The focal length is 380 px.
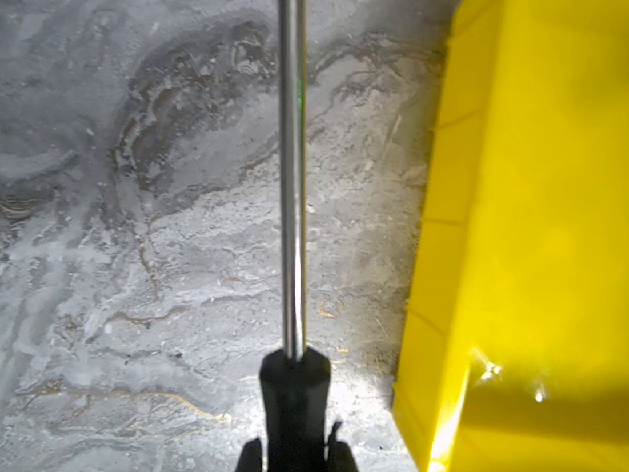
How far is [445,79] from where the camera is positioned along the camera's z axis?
208 mm

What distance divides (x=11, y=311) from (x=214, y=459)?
0.137m

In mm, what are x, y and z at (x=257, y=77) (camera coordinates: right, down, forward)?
(-31, -79, 211)

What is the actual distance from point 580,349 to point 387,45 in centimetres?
19.7

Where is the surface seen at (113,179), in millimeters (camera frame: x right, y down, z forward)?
(-110, -29, 209)

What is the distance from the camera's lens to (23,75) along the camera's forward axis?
20.5 centimetres

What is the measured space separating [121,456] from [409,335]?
0.579 feet

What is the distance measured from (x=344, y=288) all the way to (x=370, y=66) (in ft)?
0.377

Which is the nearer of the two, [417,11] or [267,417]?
[267,417]

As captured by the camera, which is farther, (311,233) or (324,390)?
(311,233)

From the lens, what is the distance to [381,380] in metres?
0.221

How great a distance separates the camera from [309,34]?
212 mm

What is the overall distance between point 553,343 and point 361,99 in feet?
0.563

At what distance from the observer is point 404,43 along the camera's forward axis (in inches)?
8.45

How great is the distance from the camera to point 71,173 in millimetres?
208

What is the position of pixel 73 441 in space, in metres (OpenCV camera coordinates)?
(-0.137, 0.110, 0.209)

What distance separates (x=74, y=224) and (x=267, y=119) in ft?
0.389

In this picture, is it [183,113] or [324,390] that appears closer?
[324,390]

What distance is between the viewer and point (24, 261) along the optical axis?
20.7 cm

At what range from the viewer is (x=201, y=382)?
0.214 meters

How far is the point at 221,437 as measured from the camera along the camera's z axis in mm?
216
